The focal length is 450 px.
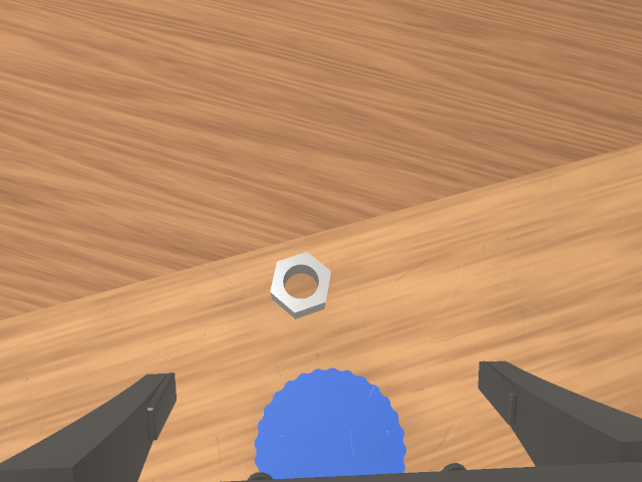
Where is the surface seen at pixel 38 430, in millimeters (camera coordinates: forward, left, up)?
(190, 121, -81)

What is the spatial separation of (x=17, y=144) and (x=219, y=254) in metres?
0.133

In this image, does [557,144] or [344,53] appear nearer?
[557,144]

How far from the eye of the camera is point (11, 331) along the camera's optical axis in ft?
0.672

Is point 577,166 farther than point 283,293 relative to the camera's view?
Yes

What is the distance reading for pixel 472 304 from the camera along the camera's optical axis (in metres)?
0.217

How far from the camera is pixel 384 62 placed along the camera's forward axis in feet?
0.905

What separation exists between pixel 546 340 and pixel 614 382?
0.109 feet

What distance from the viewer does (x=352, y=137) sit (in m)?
0.254

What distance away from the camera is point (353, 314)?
0.699 ft

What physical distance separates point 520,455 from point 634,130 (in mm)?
197

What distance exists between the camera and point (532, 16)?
0.294 metres

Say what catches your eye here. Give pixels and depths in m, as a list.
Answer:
- nut [299, 267]: 0.211 m
- cap [329, 429]: 0.181 m

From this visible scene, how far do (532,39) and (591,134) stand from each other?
75 millimetres

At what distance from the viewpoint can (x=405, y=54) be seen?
0.915 feet

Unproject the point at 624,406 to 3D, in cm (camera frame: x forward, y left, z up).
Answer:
(20.2, -13.6, -7.4)

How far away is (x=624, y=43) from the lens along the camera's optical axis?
28.8cm
